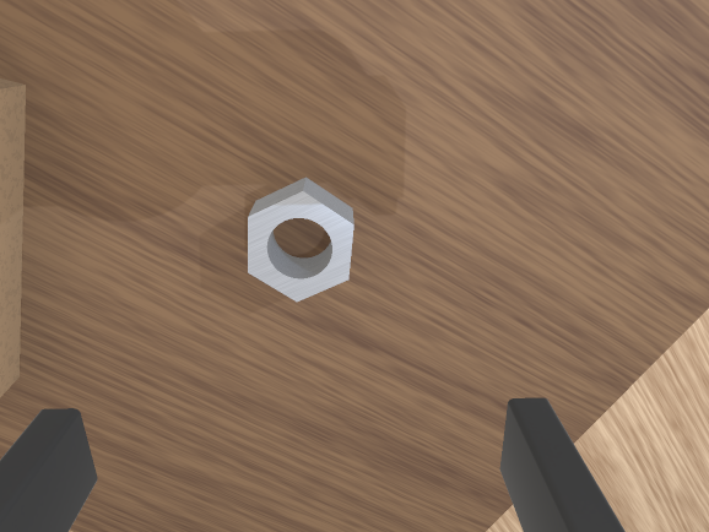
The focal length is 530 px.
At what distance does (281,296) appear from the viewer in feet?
0.749

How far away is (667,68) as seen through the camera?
0.644 feet

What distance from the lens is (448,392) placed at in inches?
9.88

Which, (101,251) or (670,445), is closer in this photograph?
(101,251)

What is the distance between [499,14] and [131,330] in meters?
0.194

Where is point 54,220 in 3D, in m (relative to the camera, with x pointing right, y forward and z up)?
(-0.120, 0.212, 0.018)

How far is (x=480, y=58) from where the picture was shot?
0.633 ft

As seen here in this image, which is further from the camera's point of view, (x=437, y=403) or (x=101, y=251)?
(x=437, y=403)

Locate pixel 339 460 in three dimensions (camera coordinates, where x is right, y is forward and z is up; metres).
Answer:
(-0.008, 0.266, -0.097)

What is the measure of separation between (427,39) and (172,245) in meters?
0.126

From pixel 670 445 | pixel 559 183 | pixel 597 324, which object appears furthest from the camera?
pixel 670 445

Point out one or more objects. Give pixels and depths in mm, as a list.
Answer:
- nut (291,267): 210 mm

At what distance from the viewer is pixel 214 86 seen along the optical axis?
0.194 m

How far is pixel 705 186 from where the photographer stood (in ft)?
0.704

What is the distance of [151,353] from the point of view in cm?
23.8

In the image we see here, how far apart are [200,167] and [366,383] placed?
12.0 centimetres

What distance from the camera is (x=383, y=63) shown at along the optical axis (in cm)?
19.2
